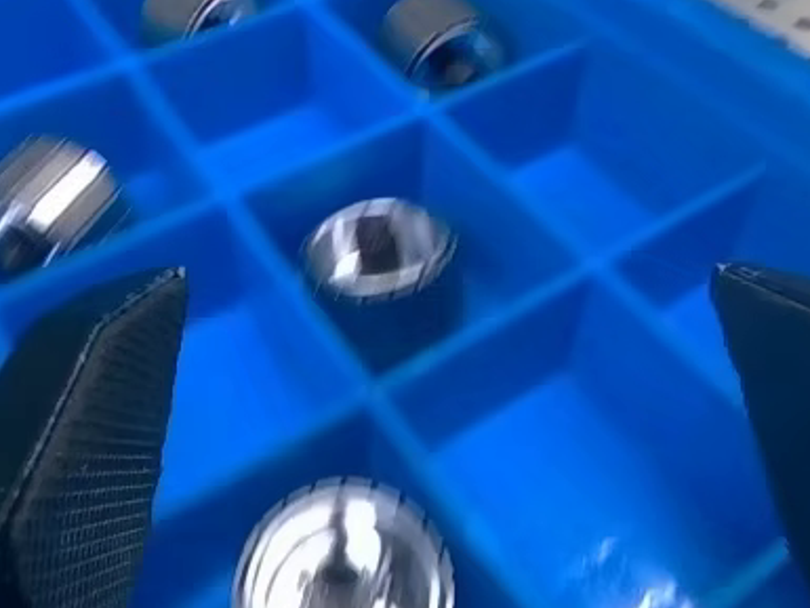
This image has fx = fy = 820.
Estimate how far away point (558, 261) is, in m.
0.167
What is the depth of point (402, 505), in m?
0.138
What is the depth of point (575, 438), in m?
0.169
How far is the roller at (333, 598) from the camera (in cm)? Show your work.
Real size ≈ 3.5 cm
Edges: (232, 598), (455, 598)
Apparent size = 455 - 232 = 223 px
Distance from the camera = focal length * real size / apparent size = 820 * 3.5 / 223 = 12.9 cm
